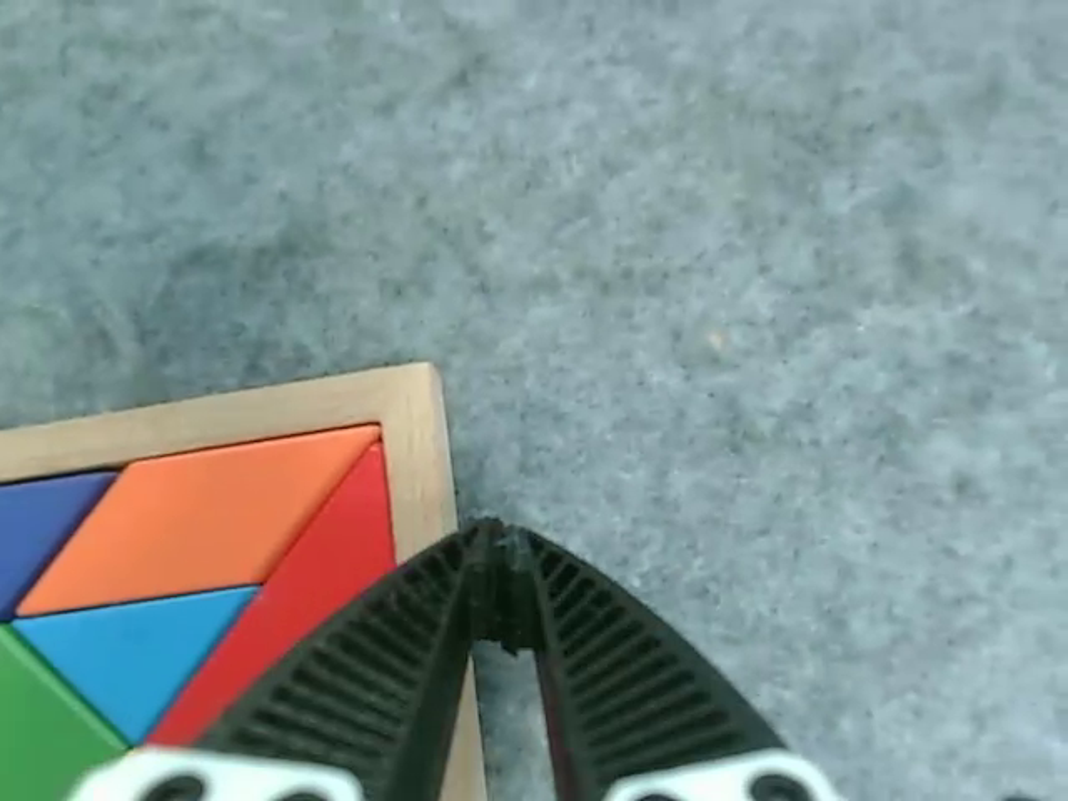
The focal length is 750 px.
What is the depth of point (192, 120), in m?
0.157
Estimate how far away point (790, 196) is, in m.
0.140
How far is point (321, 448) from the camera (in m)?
0.134
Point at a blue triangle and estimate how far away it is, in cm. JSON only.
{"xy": [130, 654], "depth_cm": 13.3}
